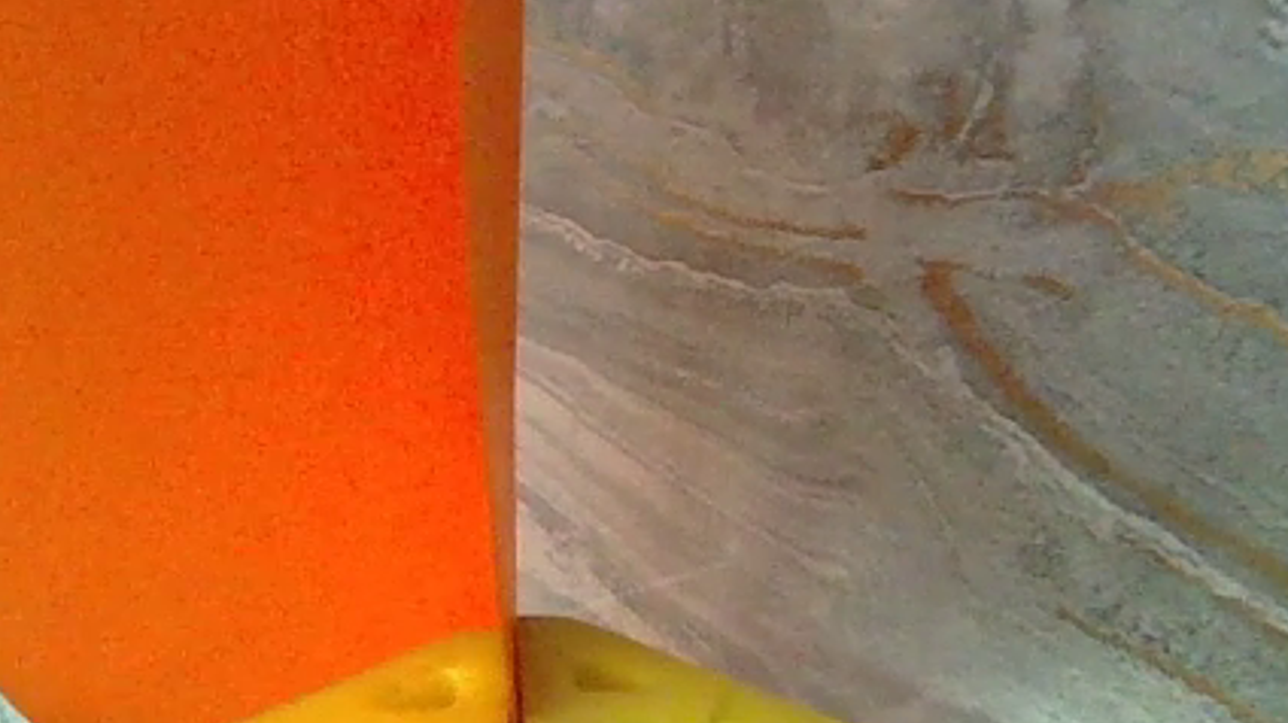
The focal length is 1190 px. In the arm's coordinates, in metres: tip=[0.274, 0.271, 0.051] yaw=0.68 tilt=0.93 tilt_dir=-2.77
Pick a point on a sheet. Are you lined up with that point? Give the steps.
Sheet: pixel (77, 171)
Spot straight below the gripper: (805, 547)
Error right in the image ≈ -0.028 m
Error up in the image ≈ 0.040 m
Image right, in the arm's axes = (cos(yaw), sin(yaw)) = (cos(0.68), sin(0.68)) = (0.778, 0.629)
Image up, in the arm's axes = (-sin(yaw), cos(yaw)) = (-0.629, 0.778)
Move = error right × image right + error up × image up = -0.028 × (0.778, 0.629) + 0.040 × (-0.629, 0.778) = (-0.047, 0.014) m
Goal = tip + move = (0.274, 0.271) + (-0.047, 0.014) = (0.227, 0.285) m
Distance to move = √((-0.047)² + 0.014²) = 0.049 m
Lined up (within 0.02 m)? 0.049 ≥ 0.02, so no
